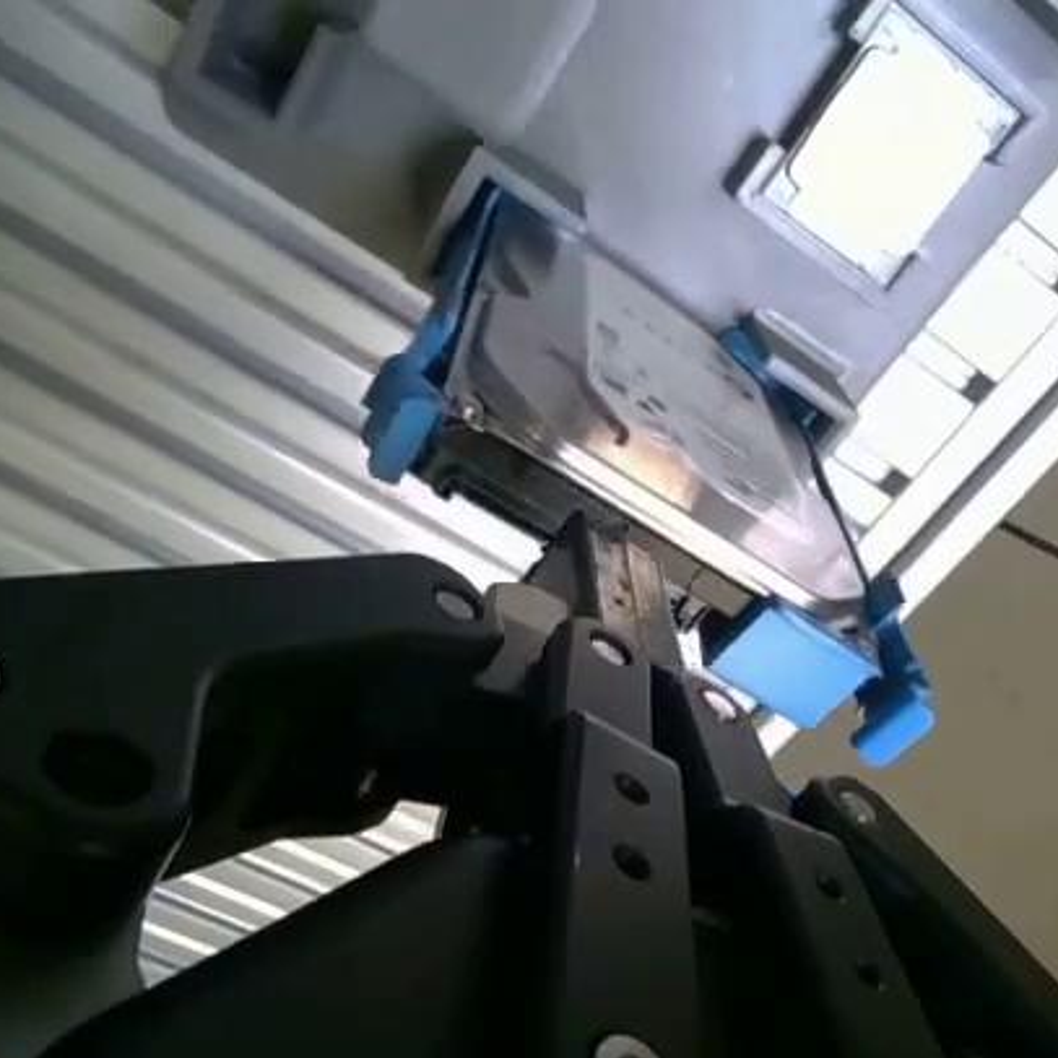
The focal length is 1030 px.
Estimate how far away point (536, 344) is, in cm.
20.8
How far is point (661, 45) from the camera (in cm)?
27.2
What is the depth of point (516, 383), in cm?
18.7
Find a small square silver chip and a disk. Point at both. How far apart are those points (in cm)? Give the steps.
Small square silver chip: at (892, 146), depth ≈ 28.0 cm
Disk: at (645, 414), depth ≈ 21.5 cm
Offset in the image plane ≈ 11.3 cm
Depth offset = 28.0 − 21.5 = 6.5 cm
Straight-line distance = √(offset in the image plane² + depth offset²) = √(11.3² + 6.5²) = 13.0 cm
